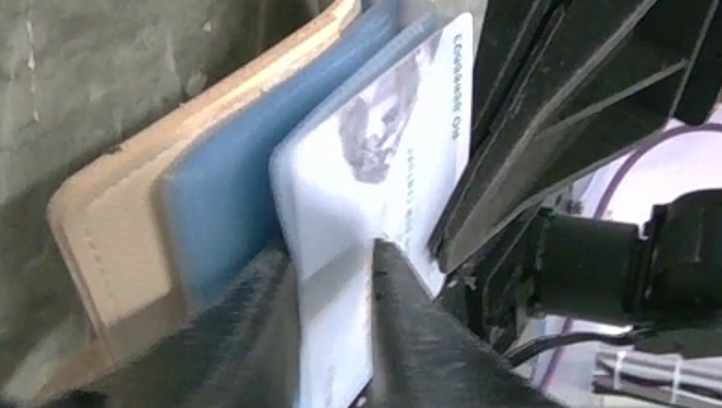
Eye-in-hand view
Input: How far is the white credit card at (372, 137) located from the point at (39, 21)? Use a full sentence.
Output: The distance of the white credit card at (372, 137) from the point at (39, 21) is about 0.071 meters.
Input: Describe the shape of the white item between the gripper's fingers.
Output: It is a thin, flat rectangle with rounded corners.
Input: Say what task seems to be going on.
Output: A gripper seems to be taking hold of a white card beside a blue item and a tan item, either to pull it out or to put it in place.
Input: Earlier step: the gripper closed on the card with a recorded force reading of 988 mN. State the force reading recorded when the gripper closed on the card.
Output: The recorded force reading was 988 mN.
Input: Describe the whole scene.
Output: Dark gripper fingers reach up from the bottom of the view to a white card with a printed portrait, next to a flat blue item and a tan one with a stitched-looking edge. A dull grey-green surface lies to the left, and black mechanical parts and a cable fill the right side.
